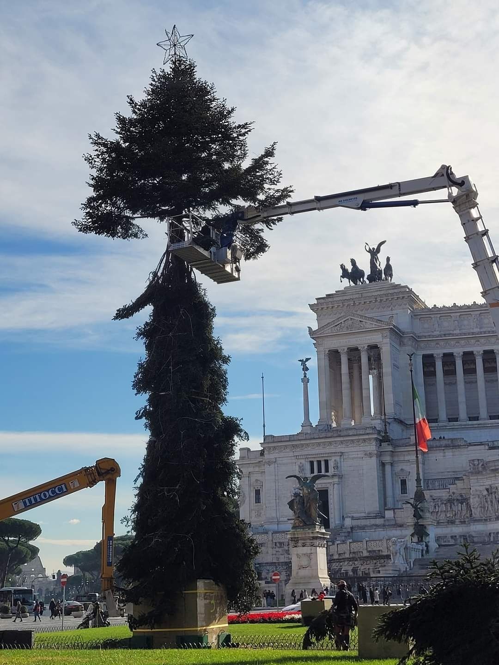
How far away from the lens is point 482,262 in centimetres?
2394

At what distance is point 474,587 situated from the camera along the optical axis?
1282 cm

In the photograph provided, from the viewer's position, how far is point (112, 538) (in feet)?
108

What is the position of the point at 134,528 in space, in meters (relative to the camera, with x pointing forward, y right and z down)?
(27.12, -3.40, 5.77)

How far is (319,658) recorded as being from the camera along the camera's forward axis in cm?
1859

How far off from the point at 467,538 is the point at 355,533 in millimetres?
9191

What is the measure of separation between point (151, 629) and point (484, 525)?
1603 inches

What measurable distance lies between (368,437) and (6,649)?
5690 centimetres

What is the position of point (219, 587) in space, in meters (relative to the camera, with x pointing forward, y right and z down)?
(26.56, -0.87, 7.37)

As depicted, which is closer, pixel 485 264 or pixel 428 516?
pixel 485 264

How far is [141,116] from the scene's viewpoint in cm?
2973

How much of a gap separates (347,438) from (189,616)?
53043 mm

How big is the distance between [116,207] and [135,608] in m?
12.6

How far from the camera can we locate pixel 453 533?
62.1m

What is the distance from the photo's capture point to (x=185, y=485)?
26375 millimetres

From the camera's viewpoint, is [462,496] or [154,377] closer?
[154,377]

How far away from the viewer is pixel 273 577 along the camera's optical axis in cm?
5409

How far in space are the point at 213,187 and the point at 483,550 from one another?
38677 mm

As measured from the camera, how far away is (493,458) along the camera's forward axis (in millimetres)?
72875

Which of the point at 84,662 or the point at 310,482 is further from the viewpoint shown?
the point at 310,482

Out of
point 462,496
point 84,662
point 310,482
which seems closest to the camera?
point 84,662

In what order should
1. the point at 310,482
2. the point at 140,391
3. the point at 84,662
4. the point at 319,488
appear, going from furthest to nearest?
the point at 319,488 → the point at 310,482 → the point at 140,391 → the point at 84,662

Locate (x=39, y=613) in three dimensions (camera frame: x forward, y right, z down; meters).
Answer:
(58.53, -13.33, 17.92)
